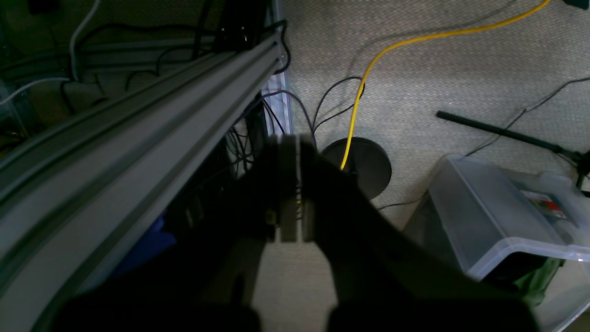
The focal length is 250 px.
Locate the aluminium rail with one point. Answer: (152, 133)
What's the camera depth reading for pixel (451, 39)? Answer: about 558 millimetres
